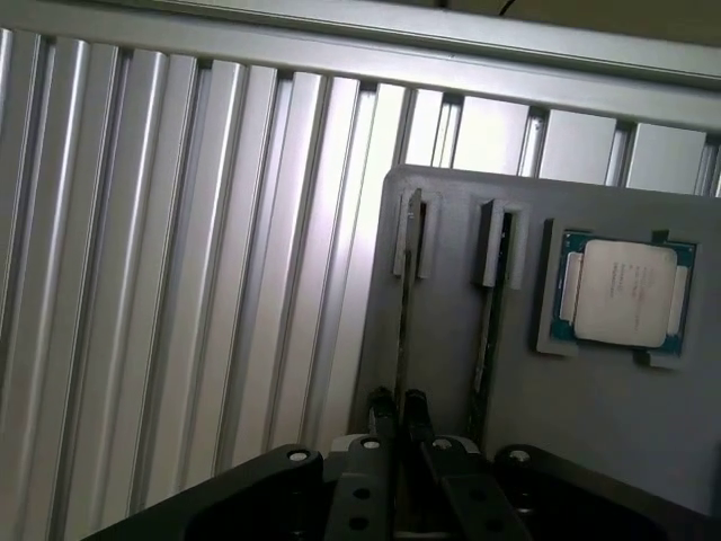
dist the spot at (x=154, y=408) to the tray at (x=586, y=417): 205 millimeters.
the CPU at (x=622, y=293) depth: 185 millimeters.
the spot at (x=77, y=284) or the spot at (x=584, y=482) nearer camera: The spot at (x=584, y=482).
range to the tray at (x=586, y=417): 200 millimeters.
farthest of the spot at (x=53, y=321) and the spot at (x=594, y=486): The spot at (x=53, y=321).
d(the CPU at (x=622, y=293), the spot at (x=584, y=482)): 122 millimeters.
